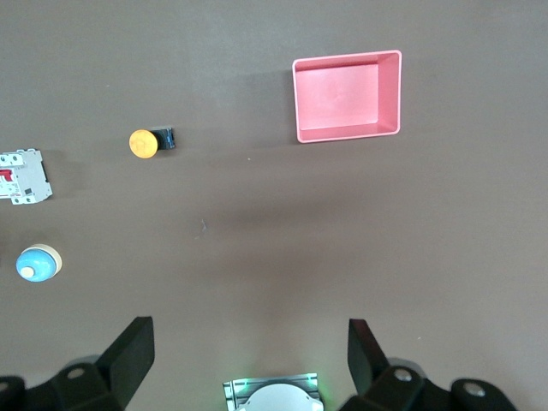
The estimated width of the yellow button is 3.8 cm.
